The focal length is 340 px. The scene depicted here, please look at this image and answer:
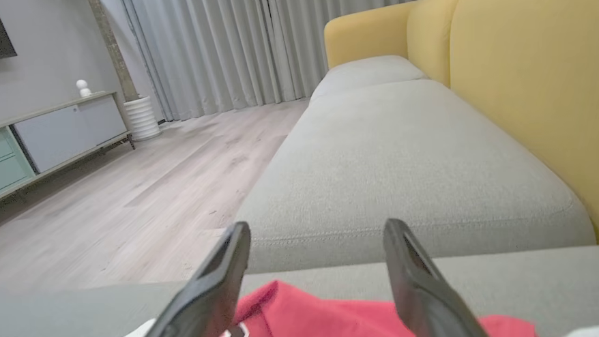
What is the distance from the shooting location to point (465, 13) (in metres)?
1.115

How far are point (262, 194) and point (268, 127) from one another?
2.111 metres

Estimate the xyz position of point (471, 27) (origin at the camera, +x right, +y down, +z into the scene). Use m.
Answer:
(0.522, -0.428, 1.044)

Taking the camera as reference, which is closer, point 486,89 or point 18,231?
point 486,89

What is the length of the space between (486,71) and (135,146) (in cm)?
290.5

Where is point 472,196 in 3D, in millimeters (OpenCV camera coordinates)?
(248, 39, 470)

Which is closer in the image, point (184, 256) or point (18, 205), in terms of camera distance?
point (184, 256)

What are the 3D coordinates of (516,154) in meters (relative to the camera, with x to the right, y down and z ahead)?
(0.372, -0.024, 0.565)

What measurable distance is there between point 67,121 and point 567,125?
8.778 feet

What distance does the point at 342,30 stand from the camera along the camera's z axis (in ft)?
8.410

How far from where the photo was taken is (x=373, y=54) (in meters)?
2.530

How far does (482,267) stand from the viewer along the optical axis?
311 millimetres

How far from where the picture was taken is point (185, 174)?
2.006 metres

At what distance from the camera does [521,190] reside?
0.466 m

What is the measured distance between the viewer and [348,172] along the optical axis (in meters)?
0.595

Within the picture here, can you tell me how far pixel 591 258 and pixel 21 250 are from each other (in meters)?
1.959

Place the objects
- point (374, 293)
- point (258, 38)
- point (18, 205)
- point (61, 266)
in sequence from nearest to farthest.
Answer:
point (374, 293)
point (61, 266)
point (18, 205)
point (258, 38)

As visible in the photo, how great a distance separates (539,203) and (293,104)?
9.873 feet

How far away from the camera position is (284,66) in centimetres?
354.5

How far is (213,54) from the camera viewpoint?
3645 mm

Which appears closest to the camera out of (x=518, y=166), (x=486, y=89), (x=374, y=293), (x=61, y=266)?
(x=374, y=293)

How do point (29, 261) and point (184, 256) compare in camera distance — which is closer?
point (184, 256)

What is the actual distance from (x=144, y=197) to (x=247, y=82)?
7.147 ft
